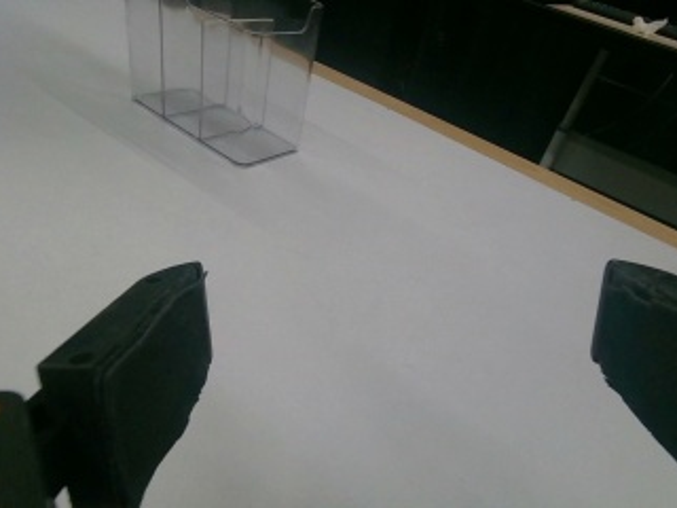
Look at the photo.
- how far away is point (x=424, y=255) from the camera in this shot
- Depth: 27.6 centimeters.
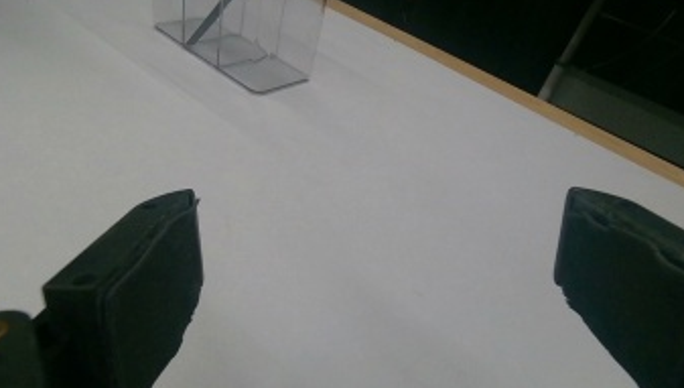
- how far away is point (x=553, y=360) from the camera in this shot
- Depth: 19.1 centimeters.
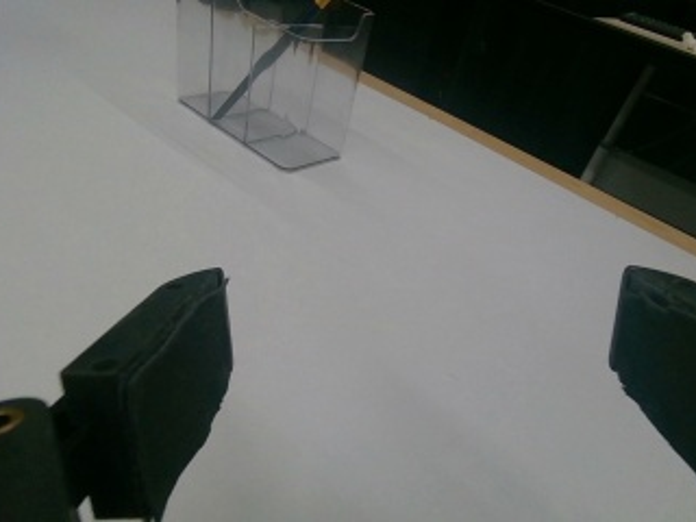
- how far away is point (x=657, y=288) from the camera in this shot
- Depth: 7.9 centimeters.
